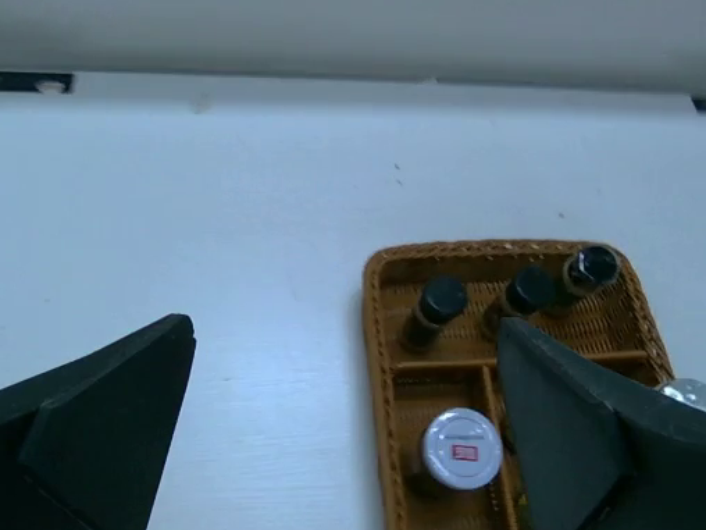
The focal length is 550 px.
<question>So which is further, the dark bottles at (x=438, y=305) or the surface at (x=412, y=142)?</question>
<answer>It would be the surface at (x=412, y=142).</answer>
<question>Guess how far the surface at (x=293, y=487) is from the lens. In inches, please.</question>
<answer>19.0in from the camera.</answer>
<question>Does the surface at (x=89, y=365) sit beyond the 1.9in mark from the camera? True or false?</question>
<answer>True</answer>
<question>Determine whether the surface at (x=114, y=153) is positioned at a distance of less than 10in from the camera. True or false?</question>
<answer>False</answer>
